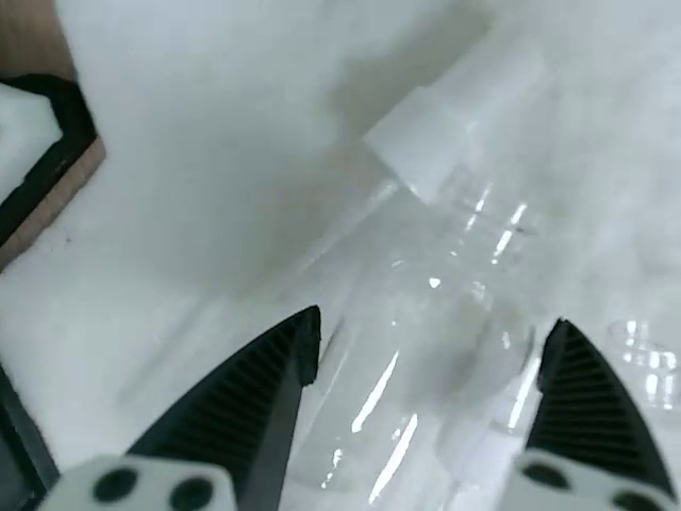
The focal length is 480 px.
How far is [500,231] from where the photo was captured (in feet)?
0.444

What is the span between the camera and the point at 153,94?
127mm

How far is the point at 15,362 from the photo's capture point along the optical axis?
0.152m

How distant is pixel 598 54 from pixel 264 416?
11.7cm

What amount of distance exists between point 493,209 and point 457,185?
1.2 centimetres

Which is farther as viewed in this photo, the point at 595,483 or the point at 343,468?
the point at 343,468

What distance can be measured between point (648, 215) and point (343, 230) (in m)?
0.085

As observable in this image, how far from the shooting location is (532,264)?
0.455 ft

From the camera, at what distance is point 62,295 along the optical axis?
0.476 ft

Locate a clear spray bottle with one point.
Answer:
(414, 351)

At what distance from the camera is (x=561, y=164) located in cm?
13.0

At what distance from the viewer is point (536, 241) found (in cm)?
13.6

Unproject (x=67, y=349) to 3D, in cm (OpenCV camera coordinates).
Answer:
(-8.9, 2.9, 15.0)

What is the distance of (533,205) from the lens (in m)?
0.133

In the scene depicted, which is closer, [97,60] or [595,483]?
[595,483]

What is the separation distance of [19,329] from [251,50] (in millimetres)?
111

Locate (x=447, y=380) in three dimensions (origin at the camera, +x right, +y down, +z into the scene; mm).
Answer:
(29, 39, 150)
